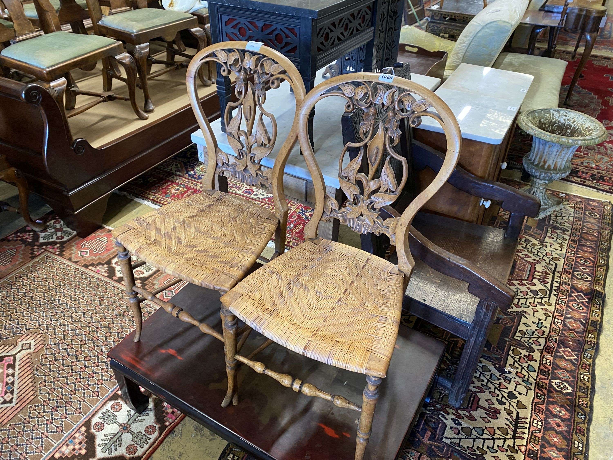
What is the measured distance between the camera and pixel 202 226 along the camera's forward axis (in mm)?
1537

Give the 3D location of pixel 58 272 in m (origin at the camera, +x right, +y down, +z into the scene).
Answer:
(-1.23, 0.21, 2.19)

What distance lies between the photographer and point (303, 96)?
137cm

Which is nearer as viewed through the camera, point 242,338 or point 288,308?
point 288,308

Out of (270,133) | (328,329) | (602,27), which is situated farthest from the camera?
(602,27)

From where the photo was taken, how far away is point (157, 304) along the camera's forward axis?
1519mm

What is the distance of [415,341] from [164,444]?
95cm

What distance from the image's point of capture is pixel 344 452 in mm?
1289

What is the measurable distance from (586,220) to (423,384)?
1.83 meters

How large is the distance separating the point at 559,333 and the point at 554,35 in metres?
3.37

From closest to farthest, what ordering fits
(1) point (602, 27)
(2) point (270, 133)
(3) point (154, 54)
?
(2) point (270, 133) < (3) point (154, 54) < (1) point (602, 27)

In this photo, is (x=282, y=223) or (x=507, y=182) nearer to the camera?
(x=282, y=223)

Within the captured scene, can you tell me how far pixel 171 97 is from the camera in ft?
10.6

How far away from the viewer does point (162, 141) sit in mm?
2830

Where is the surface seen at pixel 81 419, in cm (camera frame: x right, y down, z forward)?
(-81, 68, 159)

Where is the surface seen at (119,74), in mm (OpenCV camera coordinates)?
(-1358, -1125, 3201)

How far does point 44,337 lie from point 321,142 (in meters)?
1.47

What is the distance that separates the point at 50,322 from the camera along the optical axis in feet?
6.37

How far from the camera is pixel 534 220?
7.93ft

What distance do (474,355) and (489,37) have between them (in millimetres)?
1947

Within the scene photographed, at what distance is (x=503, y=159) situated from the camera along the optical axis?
246 cm

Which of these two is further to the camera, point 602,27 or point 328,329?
point 602,27

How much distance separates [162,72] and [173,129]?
0.78 m
